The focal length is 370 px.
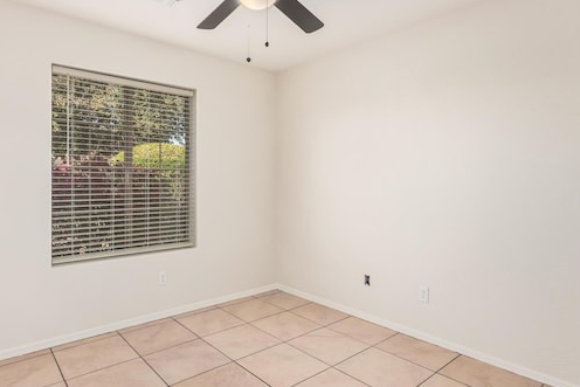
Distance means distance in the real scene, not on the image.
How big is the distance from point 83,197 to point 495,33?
11.0 ft

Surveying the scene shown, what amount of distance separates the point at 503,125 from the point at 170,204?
285cm

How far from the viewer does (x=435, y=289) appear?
304 centimetres

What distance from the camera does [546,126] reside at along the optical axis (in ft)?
8.18

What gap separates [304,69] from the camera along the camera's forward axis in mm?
4005

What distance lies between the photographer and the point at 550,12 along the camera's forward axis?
246 centimetres

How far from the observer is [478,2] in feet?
9.00

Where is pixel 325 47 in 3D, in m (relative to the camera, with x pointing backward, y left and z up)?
(-3.56, -0.33, 1.42)

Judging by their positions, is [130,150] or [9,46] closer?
[9,46]

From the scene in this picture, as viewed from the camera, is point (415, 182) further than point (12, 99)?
Yes

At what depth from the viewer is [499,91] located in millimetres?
2672

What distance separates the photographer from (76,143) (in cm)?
285

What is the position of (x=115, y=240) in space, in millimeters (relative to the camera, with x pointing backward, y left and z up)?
(-3117, 1547, -412)

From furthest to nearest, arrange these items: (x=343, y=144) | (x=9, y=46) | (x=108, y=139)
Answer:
(x=343, y=144), (x=108, y=139), (x=9, y=46)

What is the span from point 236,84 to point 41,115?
1.95 meters

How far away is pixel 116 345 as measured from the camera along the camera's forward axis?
278cm

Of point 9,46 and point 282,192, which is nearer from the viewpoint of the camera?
point 9,46

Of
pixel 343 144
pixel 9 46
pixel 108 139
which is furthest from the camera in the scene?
pixel 343 144

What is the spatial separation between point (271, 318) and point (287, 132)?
203 centimetres

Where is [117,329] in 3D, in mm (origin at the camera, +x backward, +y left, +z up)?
(-3059, 1489, -1165)

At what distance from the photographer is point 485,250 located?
2.76m

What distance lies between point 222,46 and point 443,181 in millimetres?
2303

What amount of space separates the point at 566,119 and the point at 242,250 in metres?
2.98
